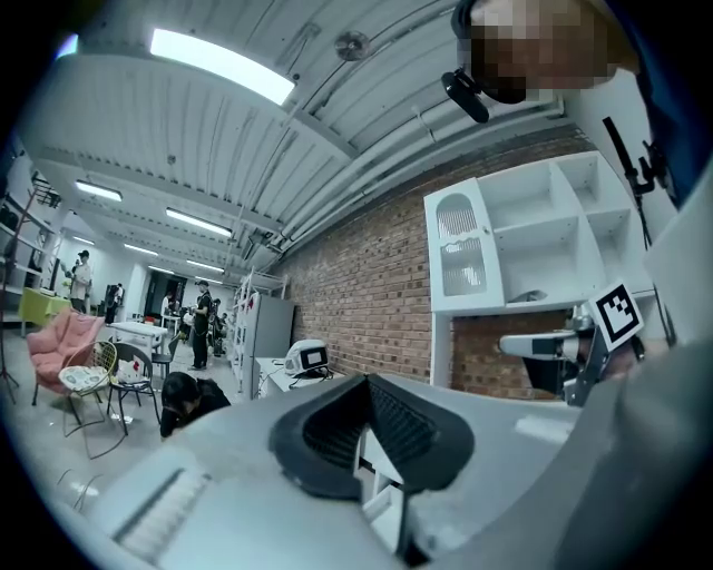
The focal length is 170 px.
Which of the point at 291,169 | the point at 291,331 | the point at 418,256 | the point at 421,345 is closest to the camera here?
the point at 421,345

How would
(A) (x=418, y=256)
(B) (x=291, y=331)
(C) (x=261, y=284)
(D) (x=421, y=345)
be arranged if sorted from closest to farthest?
1. (D) (x=421, y=345)
2. (A) (x=418, y=256)
3. (B) (x=291, y=331)
4. (C) (x=261, y=284)

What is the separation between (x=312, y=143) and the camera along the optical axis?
1333 millimetres

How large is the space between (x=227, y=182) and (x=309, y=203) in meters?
1.324

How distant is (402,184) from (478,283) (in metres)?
1.260

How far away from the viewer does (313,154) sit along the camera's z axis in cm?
145.8

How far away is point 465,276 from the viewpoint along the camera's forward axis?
63.2 cm

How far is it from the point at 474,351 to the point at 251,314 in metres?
2.451

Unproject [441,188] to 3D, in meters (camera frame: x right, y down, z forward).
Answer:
(0.612, -0.775, 1.097)

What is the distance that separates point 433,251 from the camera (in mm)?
747

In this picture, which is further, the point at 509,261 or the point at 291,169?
the point at 291,169

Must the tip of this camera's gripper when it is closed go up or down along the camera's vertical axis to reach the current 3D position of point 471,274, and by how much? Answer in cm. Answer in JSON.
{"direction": "up", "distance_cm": 11.8}

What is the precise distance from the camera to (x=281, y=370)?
1.285 m

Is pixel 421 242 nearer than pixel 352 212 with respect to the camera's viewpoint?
Yes

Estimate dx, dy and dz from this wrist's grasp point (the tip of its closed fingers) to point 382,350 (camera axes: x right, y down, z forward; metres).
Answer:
(0.151, 0.394, 1.095)

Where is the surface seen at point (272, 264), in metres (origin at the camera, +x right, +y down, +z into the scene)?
(-2.140, -0.621, 3.750)

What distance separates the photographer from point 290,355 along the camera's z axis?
1.190 m

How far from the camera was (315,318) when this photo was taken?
1939mm

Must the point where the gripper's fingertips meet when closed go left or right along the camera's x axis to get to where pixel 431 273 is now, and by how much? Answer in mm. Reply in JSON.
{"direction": "right", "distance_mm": 314}

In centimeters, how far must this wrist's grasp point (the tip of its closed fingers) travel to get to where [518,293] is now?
91.2

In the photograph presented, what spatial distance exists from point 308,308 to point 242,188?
1956 millimetres

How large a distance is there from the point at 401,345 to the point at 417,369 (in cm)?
18.9

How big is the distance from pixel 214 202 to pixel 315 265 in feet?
6.434

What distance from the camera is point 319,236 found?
234.2cm

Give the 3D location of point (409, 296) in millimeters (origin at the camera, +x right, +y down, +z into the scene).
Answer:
(336, 46, 1146)

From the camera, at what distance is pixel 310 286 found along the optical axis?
219.7 centimetres

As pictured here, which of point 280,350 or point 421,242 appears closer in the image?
point 421,242
